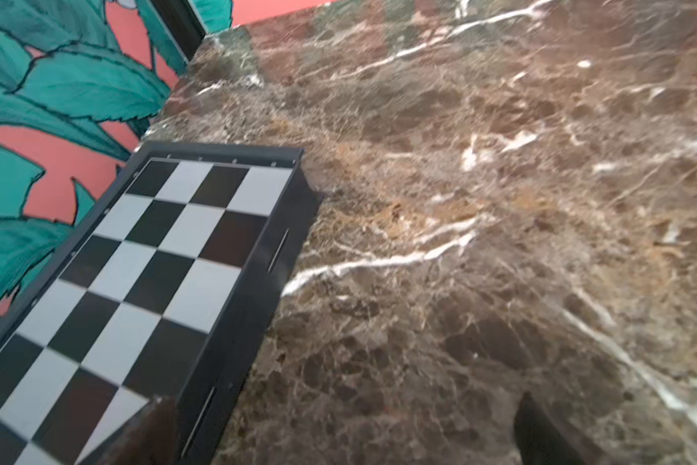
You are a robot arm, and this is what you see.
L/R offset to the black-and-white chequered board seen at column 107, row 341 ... Left 0.10 m.
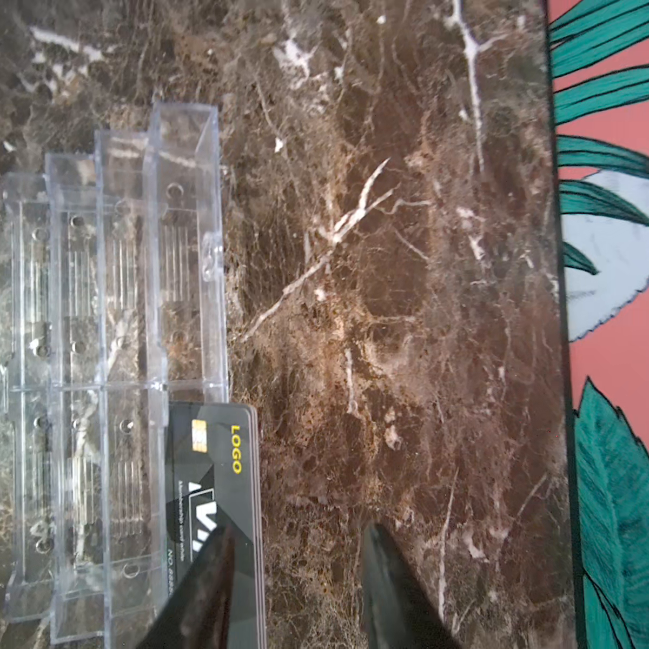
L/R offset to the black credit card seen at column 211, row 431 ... Left 0.03 m.
